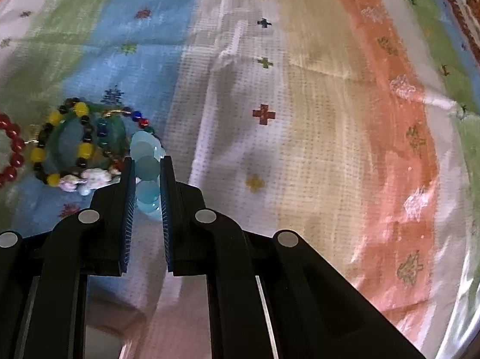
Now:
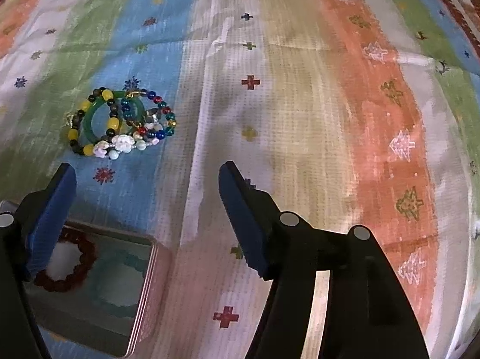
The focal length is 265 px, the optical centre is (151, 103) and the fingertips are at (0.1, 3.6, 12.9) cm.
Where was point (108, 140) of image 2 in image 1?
[78, 174]
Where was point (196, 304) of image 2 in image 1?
out of view
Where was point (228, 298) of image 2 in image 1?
out of view
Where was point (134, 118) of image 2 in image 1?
[112, 146]
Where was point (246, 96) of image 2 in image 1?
[256, 133]
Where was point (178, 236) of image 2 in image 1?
[156, 299]
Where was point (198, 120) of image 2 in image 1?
[193, 160]
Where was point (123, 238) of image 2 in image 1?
[89, 296]
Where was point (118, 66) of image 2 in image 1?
[98, 70]
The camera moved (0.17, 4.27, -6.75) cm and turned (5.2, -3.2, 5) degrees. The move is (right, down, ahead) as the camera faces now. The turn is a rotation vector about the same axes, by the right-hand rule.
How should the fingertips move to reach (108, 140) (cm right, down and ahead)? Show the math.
Match in image 1: (78, 174)
Lens distortion: small
Without the rotation = (78, 174) rotated by (-5.2, 3.2, -5) degrees = (99, 205)
Disparity in y = 205 − 140 = 65 px
Pixels from centre = 205 − 103 = 102 px
Depth = (focal length × move down − pixels from centre × move ahead) / disparity = (265 × 4.27 − 102 × (-6.75)) / 65 = (1131.55 − (-688.5)) / 65 = 1820.05 / 65 = 28.0 cm
Right of the camera = (x − centre x) × depth / focal length = (108 − 151) × 28.0 / 265 = -4.5 cm
Down from the camera = (y − centre y) × depth / focal length = (140 − 103) × 28.0 / 265 = 3.9 cm
Offset = (right, down, depth) − fingertips = (-4.5, 3.9, 28.0) − (0.1, 3.6, 12.9) = (-4.6, 0.3, 15.1) cm
Would closing now pinch that exact spot? no
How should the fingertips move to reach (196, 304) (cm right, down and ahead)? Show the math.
Match in image 1: out of view, so can't triangulate
Estimated depth ≈ 16.5 cm
Right of the camera ≈ 3.6 cm
Down from the camera ≈ 16.1 cm
Offset = (right, down, depth) − fingertips = (3.6, 16.1, 16.5) − (0.1, 3.6, 12.9) = (3.5, 12.5, 3.6) cm
Would closing now pinch that exact spot? no
